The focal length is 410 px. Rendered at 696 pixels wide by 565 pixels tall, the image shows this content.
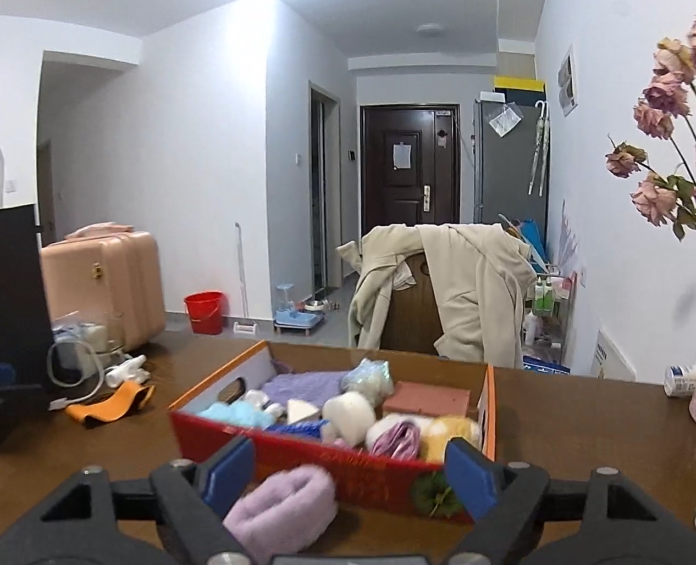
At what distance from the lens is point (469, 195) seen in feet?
14.59

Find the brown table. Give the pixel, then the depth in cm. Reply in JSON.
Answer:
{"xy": [597, 424], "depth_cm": 45.4}

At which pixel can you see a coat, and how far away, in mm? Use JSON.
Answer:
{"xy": [476, 286], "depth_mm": 1111}

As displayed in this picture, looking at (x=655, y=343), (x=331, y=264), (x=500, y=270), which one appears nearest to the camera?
(x=655, y=343)

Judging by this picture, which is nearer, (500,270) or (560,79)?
(500,270)

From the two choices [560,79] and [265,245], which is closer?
[560,79]

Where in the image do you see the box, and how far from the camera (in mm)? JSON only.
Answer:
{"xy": [349, 462], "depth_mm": 324}

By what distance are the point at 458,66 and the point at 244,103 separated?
2.62 meters

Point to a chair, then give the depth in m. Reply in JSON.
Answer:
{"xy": [413, 308], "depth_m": 1.186}

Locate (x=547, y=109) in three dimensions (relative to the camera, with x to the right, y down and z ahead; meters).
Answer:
(1.400, -1.297, 2.507)

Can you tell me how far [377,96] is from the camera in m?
4.49

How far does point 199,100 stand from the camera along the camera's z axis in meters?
2.85

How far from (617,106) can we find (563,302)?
1.07 meters

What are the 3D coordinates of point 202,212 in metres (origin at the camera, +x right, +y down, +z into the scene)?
(-1.128, -0.571, 3.035)

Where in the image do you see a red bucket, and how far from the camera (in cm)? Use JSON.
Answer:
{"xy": [205, 311], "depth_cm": 297.1}

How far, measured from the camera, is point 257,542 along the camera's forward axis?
0.25 meters

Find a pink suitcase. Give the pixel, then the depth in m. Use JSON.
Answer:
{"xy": [102, 281], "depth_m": 0.653}

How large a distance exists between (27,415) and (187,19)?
3.43 metres

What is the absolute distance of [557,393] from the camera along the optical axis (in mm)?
546

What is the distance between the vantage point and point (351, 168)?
458.1cm

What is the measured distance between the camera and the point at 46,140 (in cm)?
346.9

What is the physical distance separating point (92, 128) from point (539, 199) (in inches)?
156.43

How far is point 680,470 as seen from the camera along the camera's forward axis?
1.085 ft
